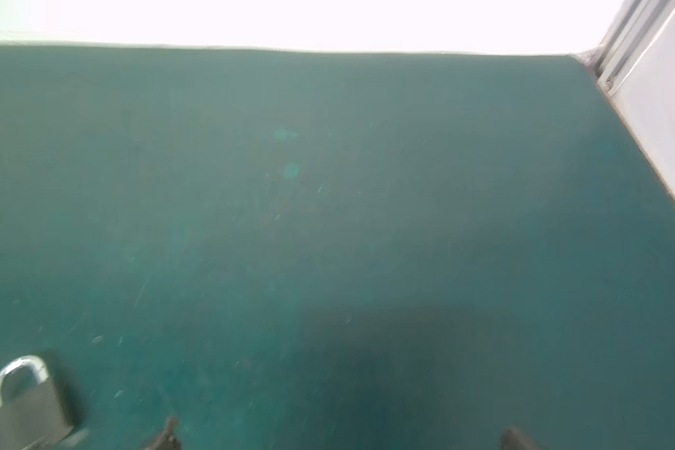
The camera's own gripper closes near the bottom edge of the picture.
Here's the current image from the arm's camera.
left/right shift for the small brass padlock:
Left by 5.9 inches
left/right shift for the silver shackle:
Left by 6.6 inches
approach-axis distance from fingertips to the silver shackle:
3.0 inches
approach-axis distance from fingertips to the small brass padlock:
1.9 inches
